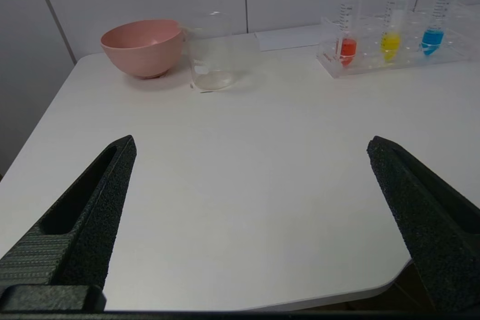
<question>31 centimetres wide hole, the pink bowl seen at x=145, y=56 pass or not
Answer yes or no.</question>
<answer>yes</answer>
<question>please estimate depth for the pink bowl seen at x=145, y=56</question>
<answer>~48.5 centimetres</answer>
